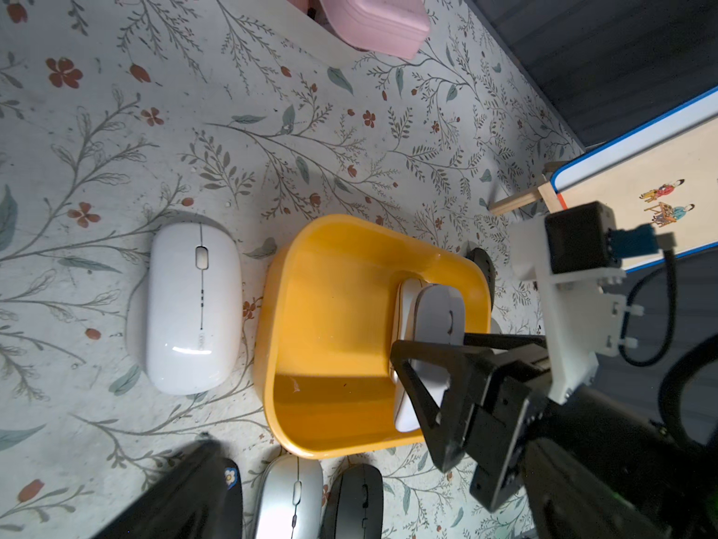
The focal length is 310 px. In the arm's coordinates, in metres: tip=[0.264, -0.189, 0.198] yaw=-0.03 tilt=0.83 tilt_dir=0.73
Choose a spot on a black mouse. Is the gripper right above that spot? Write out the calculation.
Black mouse: at (355, 509)
Where the gripper would land: (229, 369)
Offset right in the image ≈ 0.110 m
Offset up in the image ≈ -0.131 m
Image right, in the arm's axes = (cos(yaw), sin(yaw)) = (cos(-0.03), sin(-0.03)) = (1.000, -0.030)
Image up, in the arm's axes = (-sin(yaw), cos(yaw)) = (0.030, 1.000)
Move = offset right × image right + offset up × image up = 0.110 × (1.000, -0.030) + (-0.131) × (0.030, 1.000) = (0.106, -0.134) m
Goal = tip + move = (0.264, -0.189) + (0.106, -0.134) = (0.370, -0.323) m
Length of the move = √(0.106² + (-0.134)²) = 0.171 m
Lined up (within 0.02 m)? 0.171 ≥ 0.02, so no
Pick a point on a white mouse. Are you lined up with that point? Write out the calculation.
White mouse: at (193, 313)
Where the gripper would land: (229, 369)
Offset right in the image ≈ -0.024 m
Offset up in the image ≈ 0.038 m
Image right, in the arm's axes = (cos(yaw), sin(yaw)) = (cos(-0.03), sin(-0.03)) = (1.000, -0.030)
Image up, in the arm's axes = (-sin(yaw), cos(yaw)) = (0.030, 1.000)
Move = offset right × image right + offset up × image up = -0.024 × (1.000, -0.030) + 0.038 × (0.030, 1.000) = (-0.023, 0.039) m
Goal = tip + move = (0.264, -0.189) + (-0.023, 0.039) = (0.241, -0.150) m
Length of the move = √((-0.023)² + 0.039²) = 0.045 m
Lined up (within 0.02 m)? 0.045 ≥ 0.02, so no
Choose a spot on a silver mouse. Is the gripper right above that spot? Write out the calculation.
Silver mouse: at (290, 501)
Where the gripper would land: (229, 369)
Offset right in the image ≈ 0.047 m
Offset up in the image ≈ -0.102 m
Image right, in the arm's axes = (cos(yaw), sin(yaw)) = (cos(-0.03), sin(-0.03)) = (1.000, -0.030)
Image up, in the arm's axes = (-sin(yaw), cos(yaw)) = (0.030, 1.000)
Move = offset right × image right + offset up × image up = 0.047 × (1.000, -0.030) + (-0.102) × (0.030, 1.000) = (0.044, -0.103) m
Goal = tip + move = (0.264, -0.189) + (0.044, -0.103) = (0.308, -0.292) m
Length of the move = √(0.044² + (-0.103)²) = 0.112 m
Lined up (within 0.02 m)? 0.112 ≥ 0.02, so no
